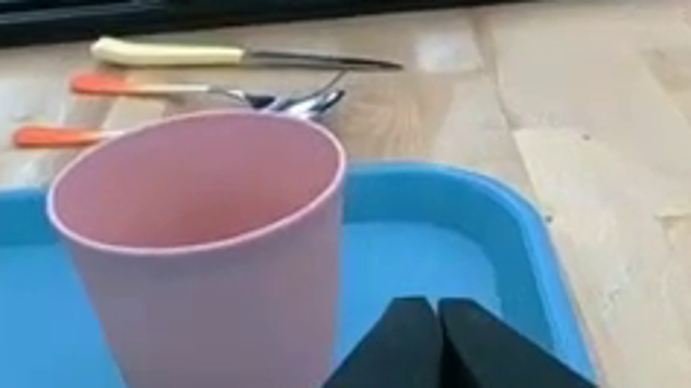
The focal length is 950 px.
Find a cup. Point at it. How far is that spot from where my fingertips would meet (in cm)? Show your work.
Where the fingertips would meet: at (428, 334), depth ~ 10.9 cm
Cup: at (199, 208), depth ~ 28.7 cm
Ahead = object depth - fingertip depth = 28.7 - 10.9 = 17.8 cm
Right of the fingertips ~ -5.2 cm
Down from the fingertips ~ -0.8 cm
Distance = sqrt(ahead**2 + right**2 + down**2) = sqrt(17.8**2 + (-5.2)**2 + (-0.8)**2) = 18.6 cm
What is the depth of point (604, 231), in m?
0.400
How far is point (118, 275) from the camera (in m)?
0.226
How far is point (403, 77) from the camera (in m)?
0.561
